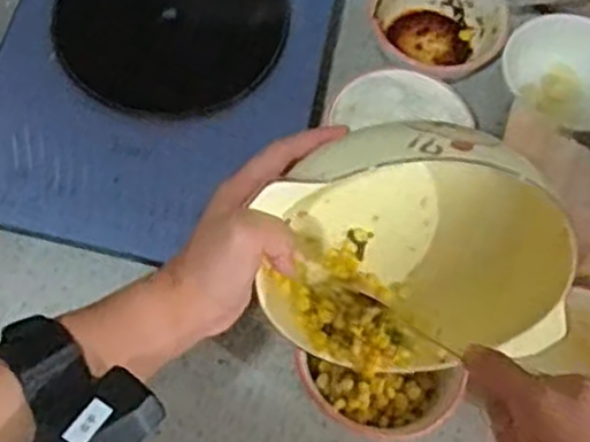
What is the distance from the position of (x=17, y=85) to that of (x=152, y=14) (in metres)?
0.135

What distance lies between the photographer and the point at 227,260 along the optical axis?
460 millimetres

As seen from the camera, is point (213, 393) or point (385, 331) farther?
point (213, 393)

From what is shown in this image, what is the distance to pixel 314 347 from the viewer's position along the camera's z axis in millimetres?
555

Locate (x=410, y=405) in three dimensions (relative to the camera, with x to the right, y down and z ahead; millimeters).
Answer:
(77, 128, 613)

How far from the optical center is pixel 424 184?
54.1cm

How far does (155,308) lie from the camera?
454mm

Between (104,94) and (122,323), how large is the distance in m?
0.302

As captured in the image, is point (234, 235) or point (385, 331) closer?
point (234, 235)

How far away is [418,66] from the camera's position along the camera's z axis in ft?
2.435

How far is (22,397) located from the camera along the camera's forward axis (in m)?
0.407

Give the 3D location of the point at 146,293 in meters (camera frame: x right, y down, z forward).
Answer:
(-0.082, 0.040, 0.454)

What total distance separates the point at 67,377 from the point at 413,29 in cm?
49.1

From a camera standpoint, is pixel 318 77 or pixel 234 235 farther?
pixel 318 77

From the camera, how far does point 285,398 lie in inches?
25.40

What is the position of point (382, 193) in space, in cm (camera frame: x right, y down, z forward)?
(5.4, -1.9, 54.1)

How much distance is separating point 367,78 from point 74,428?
0.411 meters

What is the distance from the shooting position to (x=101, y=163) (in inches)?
25.76

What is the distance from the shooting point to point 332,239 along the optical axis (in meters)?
0.566

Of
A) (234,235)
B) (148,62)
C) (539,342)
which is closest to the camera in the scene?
(234,235)

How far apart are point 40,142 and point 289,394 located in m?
0.279

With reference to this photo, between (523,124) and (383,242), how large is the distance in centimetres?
18.2

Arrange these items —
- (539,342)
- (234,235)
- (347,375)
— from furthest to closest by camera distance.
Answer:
(347,375)
(539,342)
(234,235)
